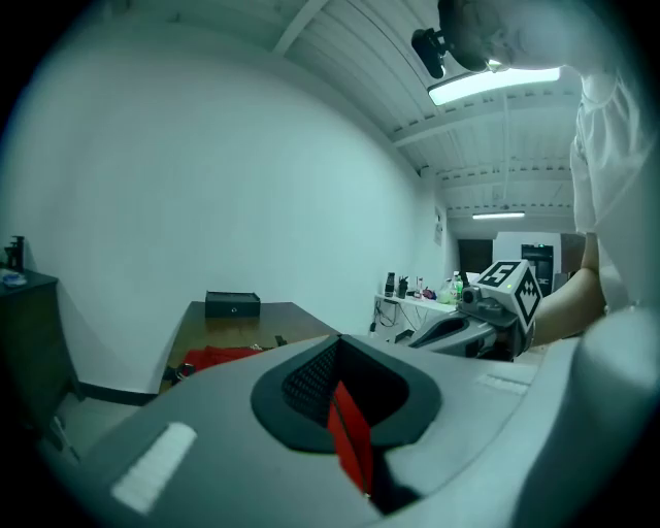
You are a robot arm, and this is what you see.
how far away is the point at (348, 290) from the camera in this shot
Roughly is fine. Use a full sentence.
The distance between the lens and the point at (348, 290) is 132 cm.
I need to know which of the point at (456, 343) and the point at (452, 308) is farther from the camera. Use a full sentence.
Depth comparison of the point at (456, 343) and the point at (452, 308): the farther is the point at (452, 308).
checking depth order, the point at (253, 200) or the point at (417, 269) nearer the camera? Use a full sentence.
In the comparison between the point at (253, 200) and the point at (417, 269), the closer to the camera is the point at (253, 200).
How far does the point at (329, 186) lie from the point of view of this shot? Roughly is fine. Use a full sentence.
The point at (329, 186) lies at roughly 112 cm from the camera.
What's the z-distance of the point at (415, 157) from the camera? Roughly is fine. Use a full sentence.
Along the camera's viewing axis, the point at (415, 157) is 204 cm out.
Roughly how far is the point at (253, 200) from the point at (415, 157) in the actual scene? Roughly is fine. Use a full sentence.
The straight-line distance between the point at (253, 200) and the point at (415, 157) is 254 cm.
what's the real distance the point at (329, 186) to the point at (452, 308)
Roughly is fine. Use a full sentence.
From the point at (329, 186) to the point at (452, 308) it is 143 cm.
